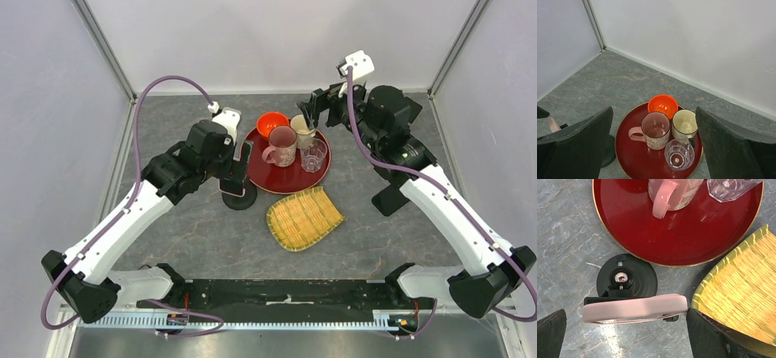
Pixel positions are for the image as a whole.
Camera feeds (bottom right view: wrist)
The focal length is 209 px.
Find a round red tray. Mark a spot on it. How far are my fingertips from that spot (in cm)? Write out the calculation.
Where the fingertips would meet: pixel (626, 313), depth ≈ 14.9 cm
Round red tray: pixel (689, 239), depth ≈ 38.5 cm
Forward = object depth − fingertip depth = 38.5 − 14.9 = 23.6 cm
Right of the fingertips ≈ 11.4 cm
Down from the fingertips ≈ -10.8 cm
Straight-line distance = √(forward² + right² + down²) = √(23.6² + 11.4² + (-10.8)²) = 28.3 cm
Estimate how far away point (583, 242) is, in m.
0.398
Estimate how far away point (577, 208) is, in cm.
40.0
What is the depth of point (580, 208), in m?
0.400
